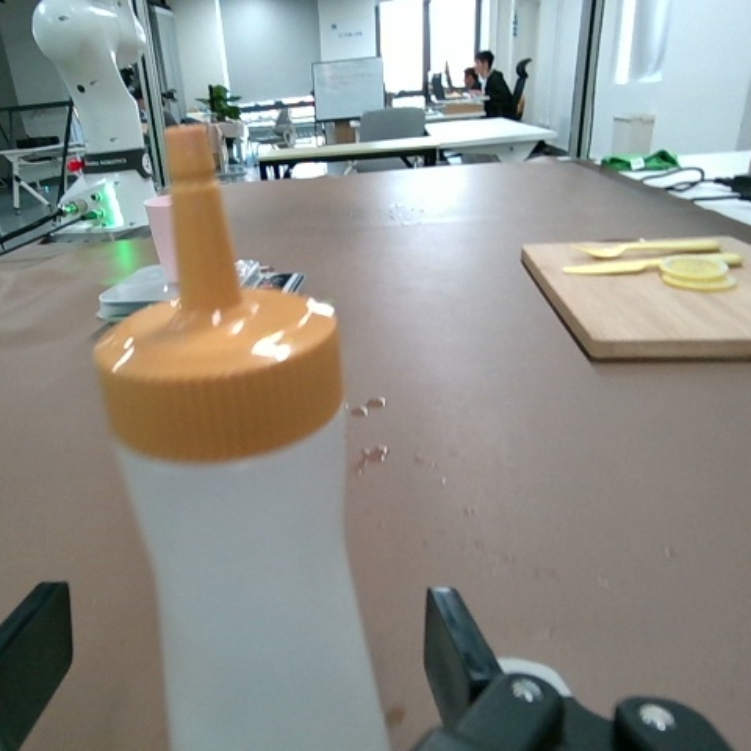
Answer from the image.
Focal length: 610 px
In tool terms, how much left/right and up/down until the tool tip points at the bottle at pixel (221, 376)? Measure in centimetres. Roughly is fine. Tell me briefly. Approximately 0 centimetres left and 7 centimetres up.
